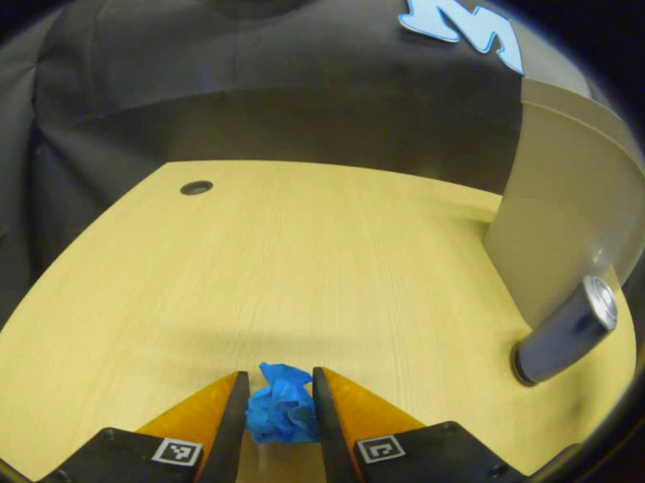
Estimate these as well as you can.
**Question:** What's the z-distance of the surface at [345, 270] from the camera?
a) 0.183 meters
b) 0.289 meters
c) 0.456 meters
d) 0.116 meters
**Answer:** b

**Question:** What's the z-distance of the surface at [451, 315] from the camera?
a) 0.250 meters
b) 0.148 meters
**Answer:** a

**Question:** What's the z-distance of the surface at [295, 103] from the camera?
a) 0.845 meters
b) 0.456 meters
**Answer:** b

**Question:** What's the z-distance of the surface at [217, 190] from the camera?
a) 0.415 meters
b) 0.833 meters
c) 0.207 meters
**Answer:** a

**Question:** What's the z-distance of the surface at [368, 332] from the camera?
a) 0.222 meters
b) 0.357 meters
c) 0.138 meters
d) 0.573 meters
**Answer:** a

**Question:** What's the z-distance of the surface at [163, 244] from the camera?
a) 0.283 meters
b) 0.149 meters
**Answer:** a

